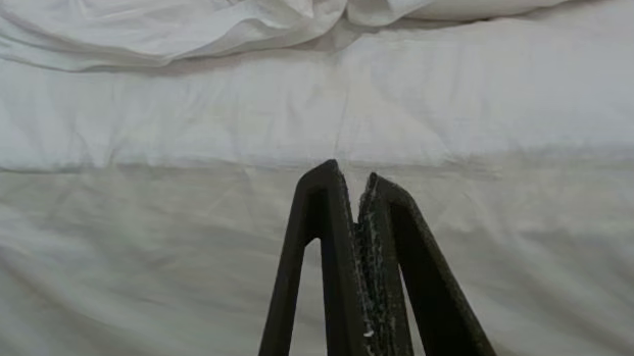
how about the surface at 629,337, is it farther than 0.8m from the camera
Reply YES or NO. NO
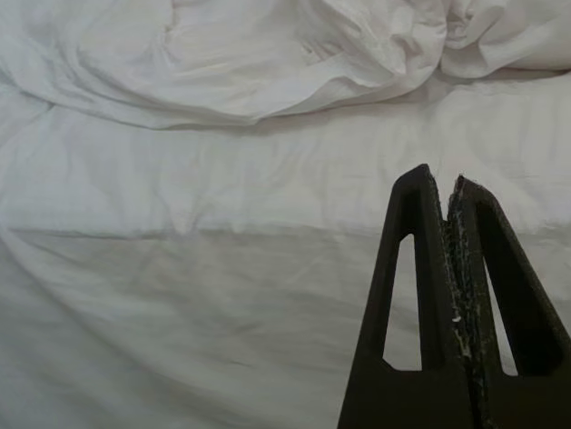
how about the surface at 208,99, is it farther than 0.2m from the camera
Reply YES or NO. YES
